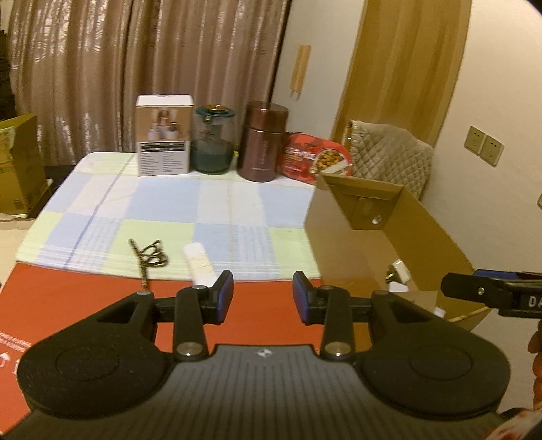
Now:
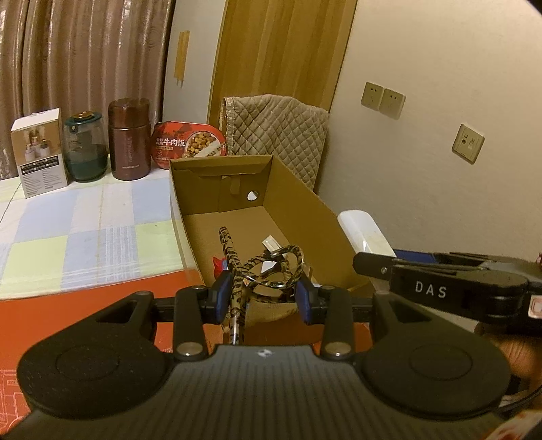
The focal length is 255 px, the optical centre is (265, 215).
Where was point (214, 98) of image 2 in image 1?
[341, 118]
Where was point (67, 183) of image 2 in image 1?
[187, 171]
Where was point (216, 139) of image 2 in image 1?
[344, 159]
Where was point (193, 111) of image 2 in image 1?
[311, 126]
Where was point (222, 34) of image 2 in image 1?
[354, 58]
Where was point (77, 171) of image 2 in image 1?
[201, 161]
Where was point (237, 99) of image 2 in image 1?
[363, 123]
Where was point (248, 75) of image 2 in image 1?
[373, 102]
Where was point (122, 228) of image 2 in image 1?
[255, 228]
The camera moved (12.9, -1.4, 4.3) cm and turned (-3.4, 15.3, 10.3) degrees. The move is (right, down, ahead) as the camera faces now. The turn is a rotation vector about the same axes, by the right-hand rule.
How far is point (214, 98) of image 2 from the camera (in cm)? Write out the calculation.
Same point in image 1: (341, 118)
Lens distortion: too large to triangulate
Estimated depth: about 68.7 cm
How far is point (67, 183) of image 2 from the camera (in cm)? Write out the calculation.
Same point in image 1: (187, 171)
Lens distortion: too large to triangulate
Estimated depth: about 49.3 cm
